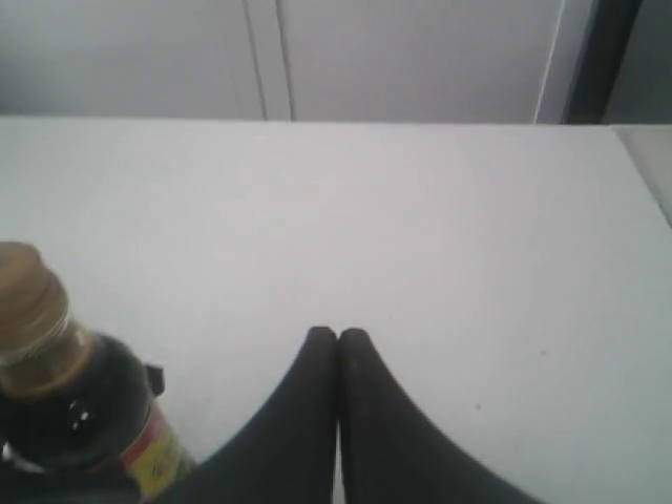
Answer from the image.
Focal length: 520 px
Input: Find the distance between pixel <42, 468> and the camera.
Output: 22.9 centimetres
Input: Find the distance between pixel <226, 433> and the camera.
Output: 38.6 centimetres
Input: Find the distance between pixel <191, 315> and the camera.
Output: 46.5 centimetres
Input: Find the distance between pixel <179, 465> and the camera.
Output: 30.6 centimetres
